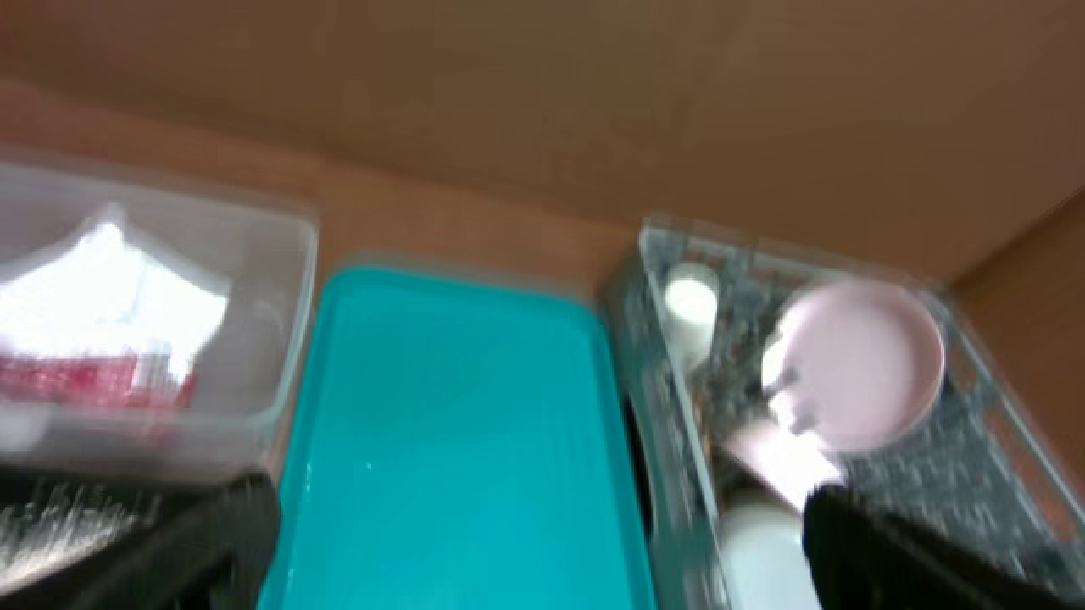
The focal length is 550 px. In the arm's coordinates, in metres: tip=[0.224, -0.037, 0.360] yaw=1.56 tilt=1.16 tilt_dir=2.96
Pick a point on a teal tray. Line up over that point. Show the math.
Teal tray: pixel (460, 407)
Where the gripper would land: below the image
Error right in the image ≈ 0.060 m
Error up in the image ≈ 0.216 m
Image right, in the arm's axes = (cos(yaw), sin(yaw)) = (cos(1.56), sin(1.56)) = (0.011, 1.000)
Image up, in the arm's axes = (-sin(yaw), cos(yaw)) = (-1.000, 0.011)
Move = error right × image right + error up × image up = 0.060 × (0.011, 1.000) + 0.216 × (-1.000, 0.011) = (-0.215, 0.062) m
Target = tip + move = (0.224, -0.037) + (-0.215, 0.062) = (0.009, 0.025) m
Length of the move = √((-0.215)² + 0.062²) = 0.224 m
Lined up before the move (within 0.02 m)? 0.224 ≥ 0.02, so no
